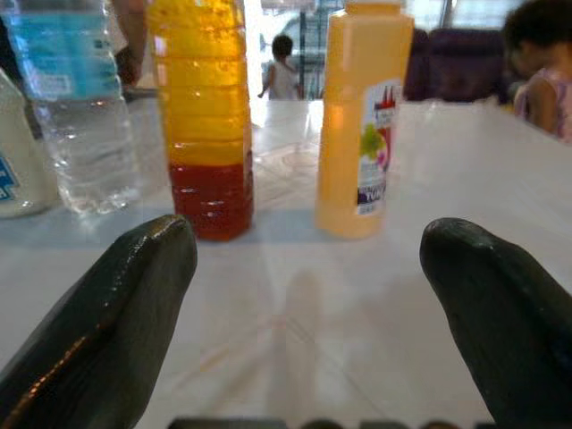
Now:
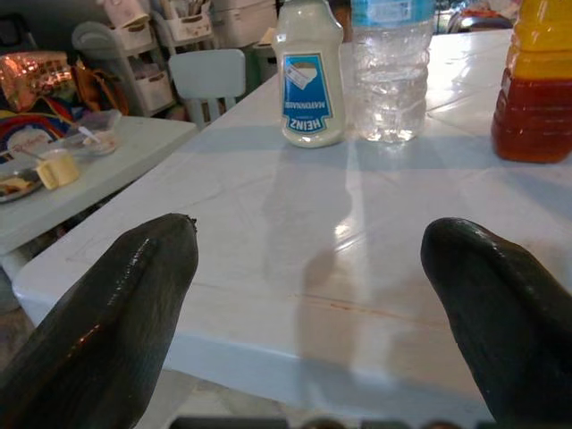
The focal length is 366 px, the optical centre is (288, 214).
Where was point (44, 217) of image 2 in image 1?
out of view
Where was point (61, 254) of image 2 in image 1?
out of view
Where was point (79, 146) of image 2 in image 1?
out of view
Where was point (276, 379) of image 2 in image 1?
out of view
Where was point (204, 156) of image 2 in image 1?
out of view
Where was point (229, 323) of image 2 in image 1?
out of view
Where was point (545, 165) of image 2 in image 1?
[215, 245]
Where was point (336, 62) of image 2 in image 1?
[18, 128]
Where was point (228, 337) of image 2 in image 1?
out of view
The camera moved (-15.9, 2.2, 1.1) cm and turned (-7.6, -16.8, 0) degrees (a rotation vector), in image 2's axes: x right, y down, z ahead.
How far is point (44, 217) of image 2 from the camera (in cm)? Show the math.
Match in image 1: out of view, so can't triangulate
Depth by eye ≈ 85.2 cm
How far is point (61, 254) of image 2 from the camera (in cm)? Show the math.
Match in image 1: out of view, so can't triangulate
Depth by eye ≈ 24.6 cm
